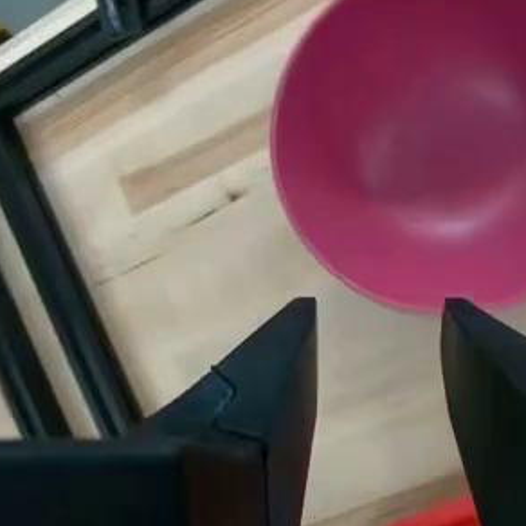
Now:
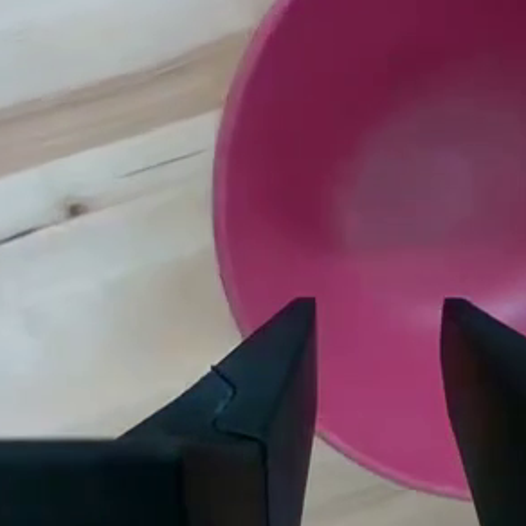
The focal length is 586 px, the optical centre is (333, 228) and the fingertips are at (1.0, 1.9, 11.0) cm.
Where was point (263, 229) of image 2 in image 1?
[321, 196]
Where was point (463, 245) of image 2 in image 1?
[452, 183]
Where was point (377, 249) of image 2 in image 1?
[396, 193]
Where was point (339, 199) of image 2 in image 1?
[367, 166]
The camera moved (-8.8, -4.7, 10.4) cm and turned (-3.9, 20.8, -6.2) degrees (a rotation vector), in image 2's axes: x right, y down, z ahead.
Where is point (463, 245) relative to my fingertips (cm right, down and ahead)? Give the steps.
Match in image 1: (452, 183)
Lens distortion: small
Corrected for the turn = (452, 183) rotated by (3.9, -20.8, 6.2) degrees = (244, 144)
Shift in x = 244 − 463 = -219 px
Pixels from centre = 244 − 333 = -89 px
Depth = (focal length × move right − pixels from centre × move ahead) ÷ shift = (586 × (-8.8) − (-89) × 10.4) ÷ (-219) = (-5156.8 − (-925.6)) ÷ (-219) = -4231.2 ÷ (-219) = 19.3 cm
Right of the camera = (x − centre x) × depth ÷ focal length = (463 − 333) × 19.3 ÷ 586 = 4.3 cm
Down from the camera = (y − centre y) × depth ÷ focal length = (245 − 228) × 19.3 ÷ 586 = 0.6 cm
From the fingertips = (right, down, depth) − fingertips = (4.3, 0.6, 19.3) − (1.0, 1.9, 11.0) = (3.3, -1.3, 8.3) cm
If I closed now, would that point be between the fingertips? no
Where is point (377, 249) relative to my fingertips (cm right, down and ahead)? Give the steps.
Match in image 1: (396, 193)
Lens distortion: small
Corrected for the turn = (396, 193) rotated by (3.9, -20.8, 6.2) degrees = (186, 146)
Shift in x = 186 − 377 = -191 px
Pixels from centre = 186 − 333 = -147 px
Depth = (focal length × move right − pixels from centre × move ahead) ÷ shift = (586 × (-8.8) − (-147) × 10.4) ÷ (-191) = (-5156.8 − (-1528.8)) ÷ (-191) = -3628 ÷ (-191) = 19.0 cm
Right of the camera = (x − centre x) × depth ÷ focal length = (377 − 333) × 19.0 ÷ 586 = 1.4 cm
Down from the camera = (y − centre y) × depth ÷ focal length = (249 − 228) × 19.0 ÷ 586 = 0.7 cm
From the fingertips = (right, down, depth) − fingertips = (1.4, 0.7, 19.0) − (1.0, 1.9, 11.0) = (0.4, -1.2, 8.0) cm
If I closed now, would that point be between the fingertips? no
